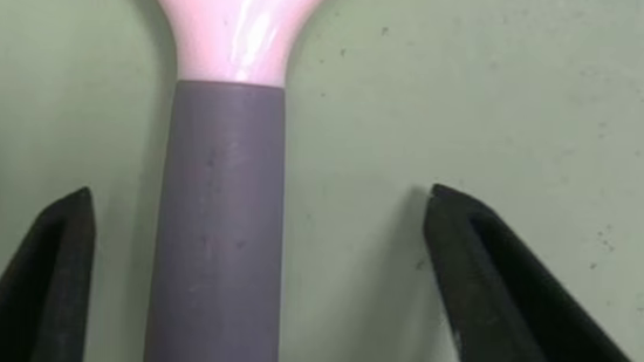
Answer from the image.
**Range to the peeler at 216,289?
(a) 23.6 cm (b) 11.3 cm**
(b)

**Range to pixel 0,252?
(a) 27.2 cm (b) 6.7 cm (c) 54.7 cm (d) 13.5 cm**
(d)

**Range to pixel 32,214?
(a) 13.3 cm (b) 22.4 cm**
(a)

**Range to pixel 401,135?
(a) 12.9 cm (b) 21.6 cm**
(a)

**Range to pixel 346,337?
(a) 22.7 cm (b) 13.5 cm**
(b)

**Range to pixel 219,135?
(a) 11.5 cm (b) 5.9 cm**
(a)

